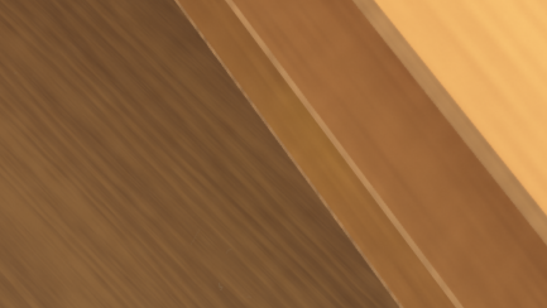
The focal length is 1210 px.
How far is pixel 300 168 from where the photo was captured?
576 mm

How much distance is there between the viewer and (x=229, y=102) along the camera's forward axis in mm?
600

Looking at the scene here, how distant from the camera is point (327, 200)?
56.3 centimetres

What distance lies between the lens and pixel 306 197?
0.581 metres

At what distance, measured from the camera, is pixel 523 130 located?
0.219 m

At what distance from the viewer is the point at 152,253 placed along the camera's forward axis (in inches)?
22.90
